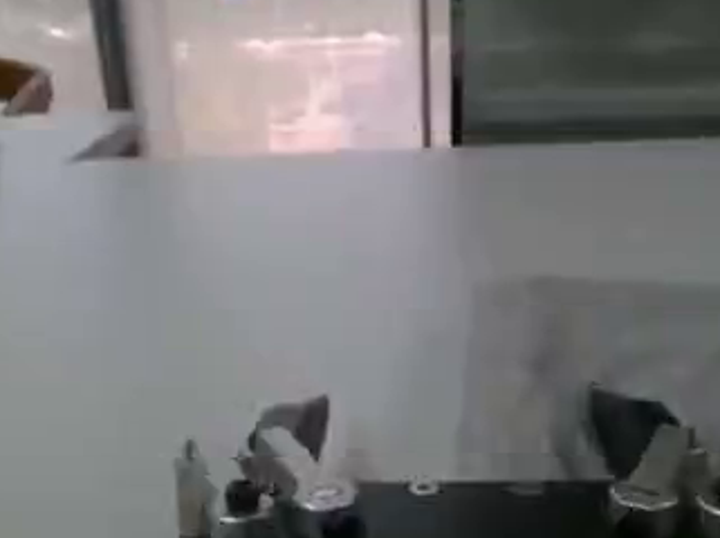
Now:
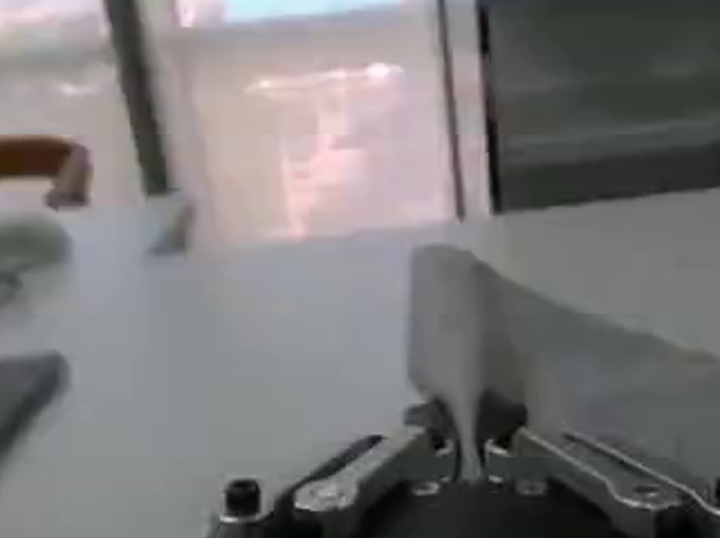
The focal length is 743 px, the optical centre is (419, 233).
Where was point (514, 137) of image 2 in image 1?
[481, 93]
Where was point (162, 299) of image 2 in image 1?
[74, 197]
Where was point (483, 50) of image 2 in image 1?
[454, 5]
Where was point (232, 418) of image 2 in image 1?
[109, 302]
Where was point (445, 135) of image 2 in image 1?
[419, 92]
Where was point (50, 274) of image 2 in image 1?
out of view
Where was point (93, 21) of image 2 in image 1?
out of view
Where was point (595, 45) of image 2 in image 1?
[576, 11]
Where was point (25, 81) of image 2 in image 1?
out of view
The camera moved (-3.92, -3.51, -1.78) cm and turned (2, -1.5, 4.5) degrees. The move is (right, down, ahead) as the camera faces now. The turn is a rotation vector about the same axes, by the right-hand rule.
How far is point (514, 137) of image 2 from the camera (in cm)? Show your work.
Same point in image 1: (481, 93)
Lens distortion: small
With the camera's turn undone = (481, 93) rotated by (-2, 1.5, -4.5) degrees = (490, 114)
Shift in x = 490 − 514 = -24 px
Pixels from centre = 490 − 419 = 71 px
Depth = (focal length × move right − pixels from centre × move ahead) / shift = (743 × (-3.92) − 71 × (-1.78)) / (-24) = (-2912.56 − (-126.38)) / (-24) = -2786.18 / (-24) = 116.1 cm
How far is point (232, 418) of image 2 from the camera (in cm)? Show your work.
Same point in image 1: (109, 302)
Lens distortion: small
With the camera's turn undone = (109, 302) rotated by (-2, 1.5, -4.5) degrees = (138, 351)
Shift in x = 138 − 232 = -94 px
Pixels from centre = 138 − 419 = -281 px
Depth = (focal length × move right − pixels from centre × move ahead) / shift = (743 × (-3.92) − (-281) × (-1.78)) / (-94) = (-2912.56 − 500.18) / (-94) = -3412.74 / (-94) = 36.3 cm
